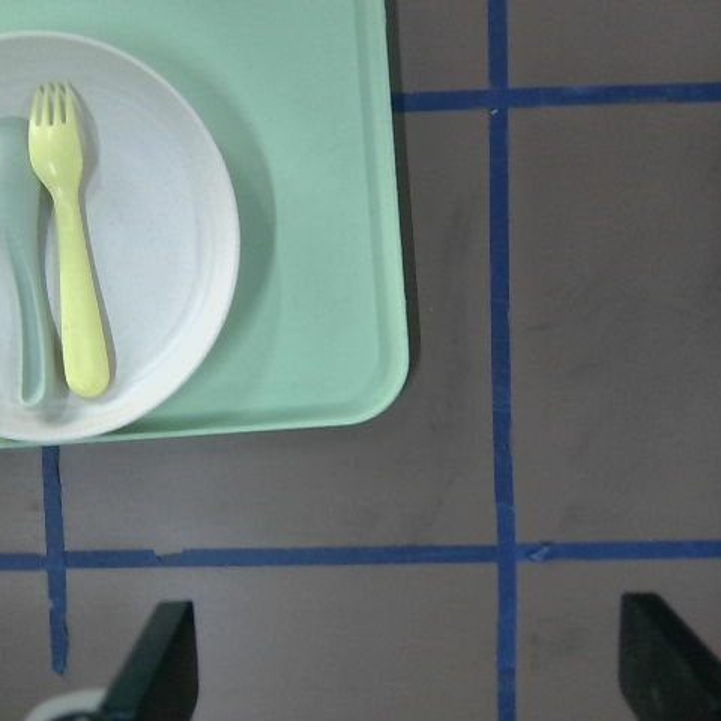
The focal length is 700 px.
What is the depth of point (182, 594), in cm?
38.0
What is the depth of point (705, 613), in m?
0.376
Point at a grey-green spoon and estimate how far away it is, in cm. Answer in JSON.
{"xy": [6, 181], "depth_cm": 34.7}
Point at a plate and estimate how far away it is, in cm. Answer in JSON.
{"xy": [159, 199], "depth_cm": 36.2}
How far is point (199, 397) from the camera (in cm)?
37.2
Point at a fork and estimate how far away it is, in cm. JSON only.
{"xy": [56, 153], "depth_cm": 34.7}
